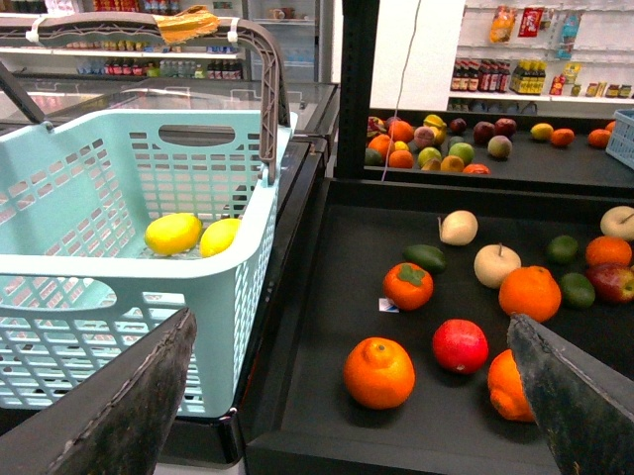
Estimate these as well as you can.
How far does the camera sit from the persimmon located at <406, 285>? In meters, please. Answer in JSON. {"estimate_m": 0.68}
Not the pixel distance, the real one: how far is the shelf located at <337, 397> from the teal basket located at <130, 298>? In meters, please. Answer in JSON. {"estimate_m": 0.38}
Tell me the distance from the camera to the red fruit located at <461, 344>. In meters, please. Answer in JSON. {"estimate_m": 0.56}
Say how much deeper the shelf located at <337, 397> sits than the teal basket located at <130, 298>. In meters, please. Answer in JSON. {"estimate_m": 0.30}
